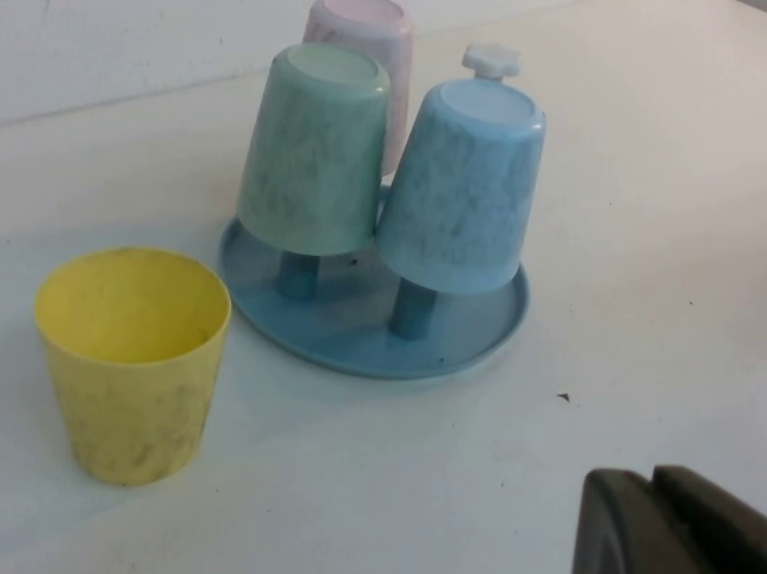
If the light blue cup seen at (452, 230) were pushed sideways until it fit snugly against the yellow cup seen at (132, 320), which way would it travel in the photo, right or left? Left.
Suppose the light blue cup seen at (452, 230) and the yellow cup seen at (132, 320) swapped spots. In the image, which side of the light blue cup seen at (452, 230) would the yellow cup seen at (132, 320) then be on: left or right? Right.
